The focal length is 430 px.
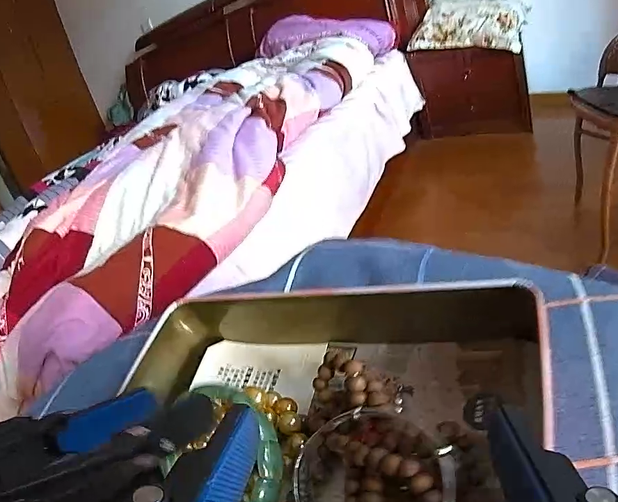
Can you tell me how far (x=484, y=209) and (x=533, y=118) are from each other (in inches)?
34.57

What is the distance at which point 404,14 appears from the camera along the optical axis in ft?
5.81

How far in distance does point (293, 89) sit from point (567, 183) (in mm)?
1006

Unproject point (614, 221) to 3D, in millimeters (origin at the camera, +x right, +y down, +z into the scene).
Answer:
(923, -118, 1068)

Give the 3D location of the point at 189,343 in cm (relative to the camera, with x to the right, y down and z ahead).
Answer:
(-7.4, 5.4, 25.0)

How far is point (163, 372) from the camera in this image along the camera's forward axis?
0.23 metres

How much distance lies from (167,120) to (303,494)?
135.6cm

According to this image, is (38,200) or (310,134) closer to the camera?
(310,134)

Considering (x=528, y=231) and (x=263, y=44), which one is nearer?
(x=528, y=231)

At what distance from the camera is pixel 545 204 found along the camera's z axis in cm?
127.9

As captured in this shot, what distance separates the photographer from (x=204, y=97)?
149.4 cm

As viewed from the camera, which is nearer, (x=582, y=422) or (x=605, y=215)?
(x=582, y=422)

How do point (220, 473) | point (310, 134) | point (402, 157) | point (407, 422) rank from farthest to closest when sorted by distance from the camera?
point (402, 157) → point (310, 134) → point (407, 422) → point (220, 473)

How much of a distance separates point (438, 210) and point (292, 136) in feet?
2.13

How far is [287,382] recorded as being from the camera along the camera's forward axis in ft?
0.74

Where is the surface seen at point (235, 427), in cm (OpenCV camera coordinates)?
(-2.0, 4.4, 10.2)

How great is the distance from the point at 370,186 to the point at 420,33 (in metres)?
0.90

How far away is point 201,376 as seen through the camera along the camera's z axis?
0.805 feet

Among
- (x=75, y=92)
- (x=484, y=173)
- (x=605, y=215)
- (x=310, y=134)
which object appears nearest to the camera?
(x=605, y=215)

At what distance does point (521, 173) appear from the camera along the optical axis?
4.857 ft

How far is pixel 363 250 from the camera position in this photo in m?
0.30

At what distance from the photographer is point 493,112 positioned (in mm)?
1747

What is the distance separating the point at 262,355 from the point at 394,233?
123.0 cm
